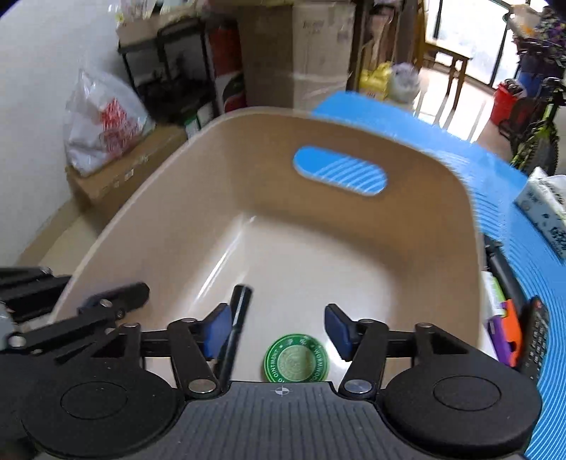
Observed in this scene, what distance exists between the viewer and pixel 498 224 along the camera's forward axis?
28.5cm

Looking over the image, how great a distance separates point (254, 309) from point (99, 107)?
2.857ft

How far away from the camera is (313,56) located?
29.21 inches

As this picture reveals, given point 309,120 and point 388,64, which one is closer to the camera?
point 309,120

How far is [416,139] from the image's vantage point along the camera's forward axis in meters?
0.384

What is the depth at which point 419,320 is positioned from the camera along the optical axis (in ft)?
0.594

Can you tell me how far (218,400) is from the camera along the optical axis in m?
0.052

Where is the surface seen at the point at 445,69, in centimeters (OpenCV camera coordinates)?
(125.7, -138.9, 138.8)

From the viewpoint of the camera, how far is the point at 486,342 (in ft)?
0.592

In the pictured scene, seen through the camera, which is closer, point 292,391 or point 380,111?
point 292,391

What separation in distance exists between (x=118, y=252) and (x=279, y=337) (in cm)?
14.6

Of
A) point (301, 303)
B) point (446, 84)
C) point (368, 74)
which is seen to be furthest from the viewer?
point (446, 84)

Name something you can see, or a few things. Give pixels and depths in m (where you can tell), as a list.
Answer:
- beige bin (170, 219): 0.185 m
- blue mat (555, 318)
- green ointment tin (296, 359): 0.191 m
- black marker (235, 326)

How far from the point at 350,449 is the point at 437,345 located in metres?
0.057

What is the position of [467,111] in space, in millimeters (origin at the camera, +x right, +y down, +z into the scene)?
(1429, -1068, 1465)

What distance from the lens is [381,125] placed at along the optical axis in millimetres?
405

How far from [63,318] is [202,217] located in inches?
5.67

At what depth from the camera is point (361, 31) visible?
2.691 feet
